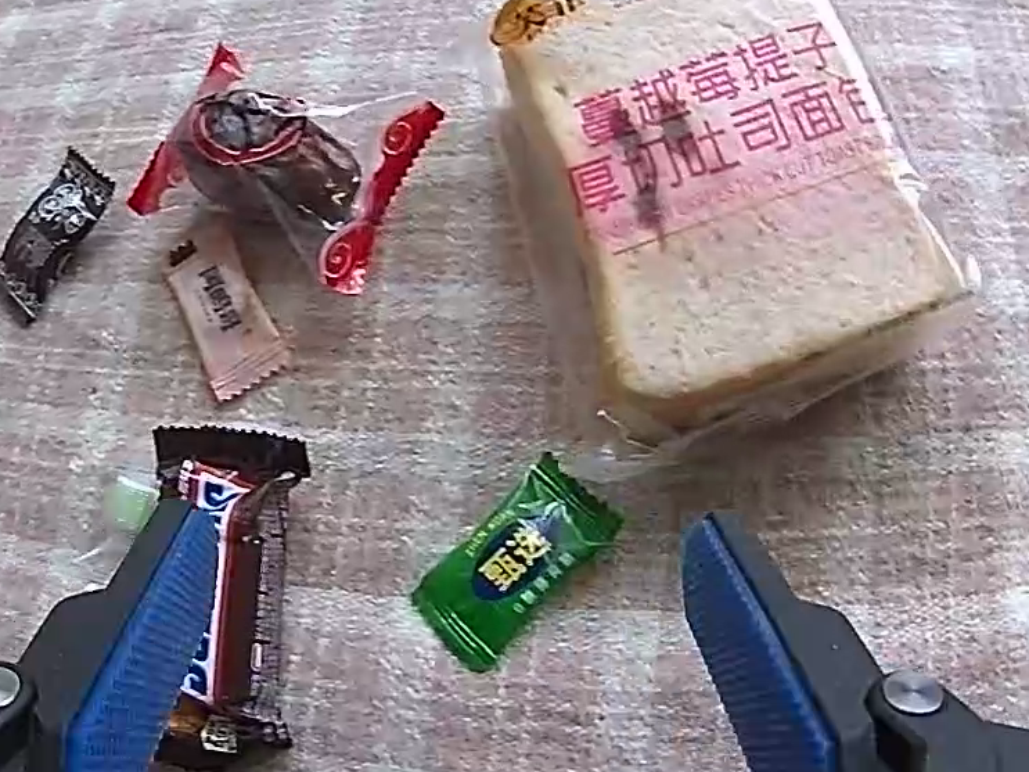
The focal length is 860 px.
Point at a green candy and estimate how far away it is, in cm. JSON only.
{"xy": [517, 566], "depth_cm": 18.0}
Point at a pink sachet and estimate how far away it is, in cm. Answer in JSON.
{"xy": [226, 320], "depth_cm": 21.8}
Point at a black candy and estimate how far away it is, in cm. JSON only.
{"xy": [50, 237], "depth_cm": 23.7}
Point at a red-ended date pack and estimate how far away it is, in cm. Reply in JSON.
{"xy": [285, 175], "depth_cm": 20.4}
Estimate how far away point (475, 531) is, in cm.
18.6
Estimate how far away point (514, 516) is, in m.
0.184
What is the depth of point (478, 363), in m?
0.205
